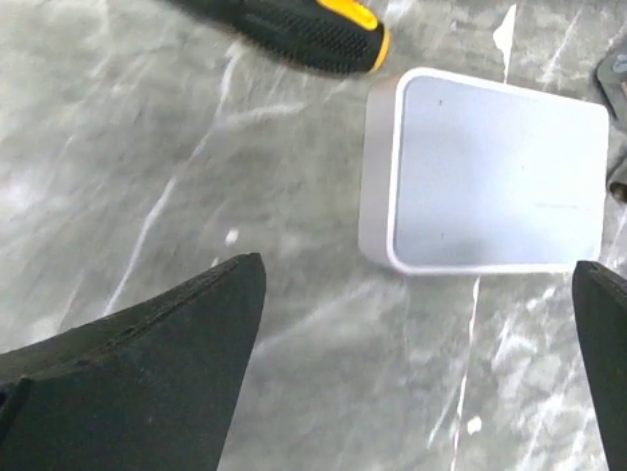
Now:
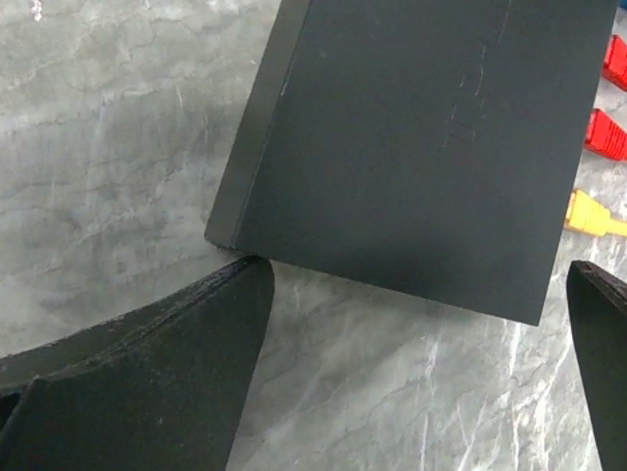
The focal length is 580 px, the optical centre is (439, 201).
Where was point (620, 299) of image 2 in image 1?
on the gripper
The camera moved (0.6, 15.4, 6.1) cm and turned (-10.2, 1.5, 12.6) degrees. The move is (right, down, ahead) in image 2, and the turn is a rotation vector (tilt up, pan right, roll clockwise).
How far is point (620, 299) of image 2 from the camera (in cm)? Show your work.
Same point in image 1: it moves with the camera, so can't triangulate
Depth by eye ≈ 11.2 cm
